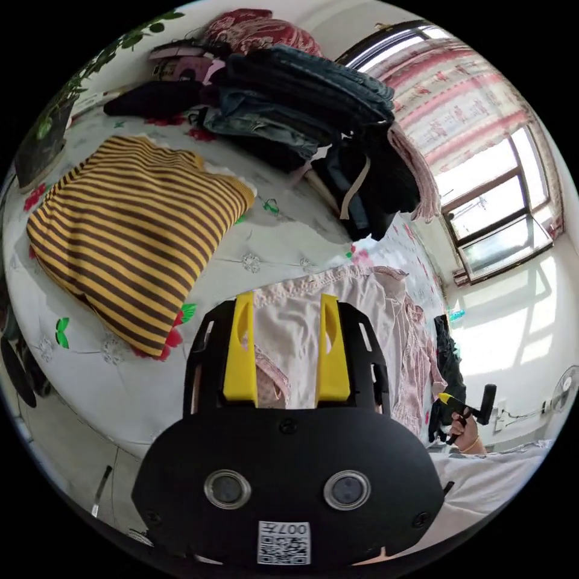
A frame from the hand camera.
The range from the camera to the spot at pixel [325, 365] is 72 mm.
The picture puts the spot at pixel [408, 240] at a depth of 1068 mm.
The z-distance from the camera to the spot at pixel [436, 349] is 815 mm.
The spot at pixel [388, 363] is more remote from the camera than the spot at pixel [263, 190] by 50 mm.
